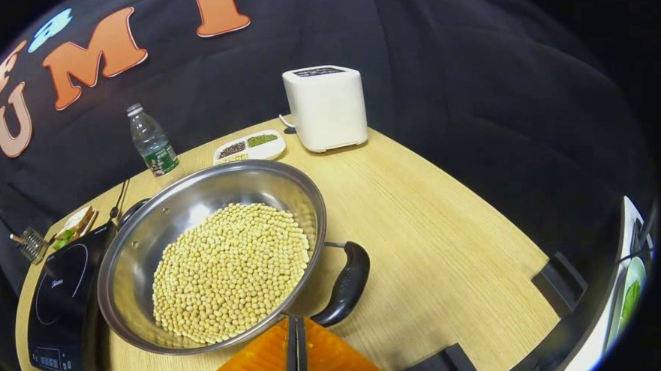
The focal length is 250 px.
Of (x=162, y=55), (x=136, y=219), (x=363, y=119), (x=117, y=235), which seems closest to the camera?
(x=117, y=235)

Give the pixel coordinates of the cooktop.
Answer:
(64, 301)

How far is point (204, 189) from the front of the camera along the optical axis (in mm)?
297

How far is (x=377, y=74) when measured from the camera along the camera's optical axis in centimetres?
82.3

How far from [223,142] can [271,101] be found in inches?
9.96

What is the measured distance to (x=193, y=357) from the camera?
0.143m

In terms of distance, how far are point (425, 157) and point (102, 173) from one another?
1.154 m

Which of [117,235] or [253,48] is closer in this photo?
[117,235]

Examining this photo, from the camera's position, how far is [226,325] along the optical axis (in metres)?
0.165

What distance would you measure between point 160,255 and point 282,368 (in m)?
0.260

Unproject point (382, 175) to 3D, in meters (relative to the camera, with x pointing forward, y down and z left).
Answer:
(0.361, -0.018, -0.079)

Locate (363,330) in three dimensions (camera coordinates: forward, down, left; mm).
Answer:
(170, 137, -34)

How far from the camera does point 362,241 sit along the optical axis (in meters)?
0.259

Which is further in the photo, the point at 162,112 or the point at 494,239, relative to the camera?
the point at 162,112

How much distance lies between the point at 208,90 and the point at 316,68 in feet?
1.194

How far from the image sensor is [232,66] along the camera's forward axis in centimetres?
61.9

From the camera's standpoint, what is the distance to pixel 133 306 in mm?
159

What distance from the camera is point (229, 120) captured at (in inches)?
27.57
